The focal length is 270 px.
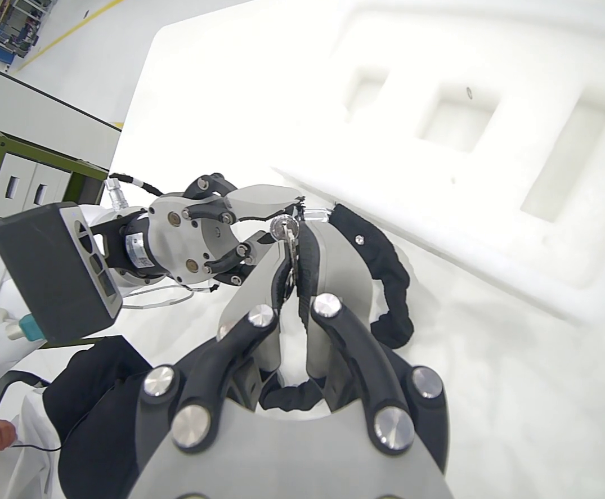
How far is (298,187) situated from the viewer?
319 mm

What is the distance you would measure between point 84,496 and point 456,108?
94.9 cm

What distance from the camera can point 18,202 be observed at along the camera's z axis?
4.652 ft

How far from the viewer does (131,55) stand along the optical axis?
2.180 meters

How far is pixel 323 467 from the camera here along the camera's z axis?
0.174 feet

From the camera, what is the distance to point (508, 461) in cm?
19.4

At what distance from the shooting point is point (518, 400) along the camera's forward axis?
7.73 inches

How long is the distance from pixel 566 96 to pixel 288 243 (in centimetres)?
22.5

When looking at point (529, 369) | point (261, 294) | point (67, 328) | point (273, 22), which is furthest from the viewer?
point (273, 22)

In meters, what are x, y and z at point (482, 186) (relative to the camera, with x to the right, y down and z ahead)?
(0.132, -0.046, 0.195)

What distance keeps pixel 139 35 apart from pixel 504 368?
3.173 meters

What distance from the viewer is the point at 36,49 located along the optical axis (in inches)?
166.79

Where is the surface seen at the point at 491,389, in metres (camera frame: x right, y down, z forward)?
(0.147, 0.111, 0.206)

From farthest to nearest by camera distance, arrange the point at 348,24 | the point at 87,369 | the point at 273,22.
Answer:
1. the point at 87,369
2. the point at 273,22
3. the point at 348,24

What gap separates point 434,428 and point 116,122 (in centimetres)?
280.3

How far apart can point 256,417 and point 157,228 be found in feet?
0.624

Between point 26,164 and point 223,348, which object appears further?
point 26,164

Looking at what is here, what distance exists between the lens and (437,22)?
0.727 ft

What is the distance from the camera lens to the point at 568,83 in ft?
0.563

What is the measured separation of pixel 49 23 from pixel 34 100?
5301 millimetres

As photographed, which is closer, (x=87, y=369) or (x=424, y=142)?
(x=424, y=142)

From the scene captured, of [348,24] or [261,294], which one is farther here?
[348,24]

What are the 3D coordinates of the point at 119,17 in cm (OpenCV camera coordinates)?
(-187.6, -235.4, 250.9)
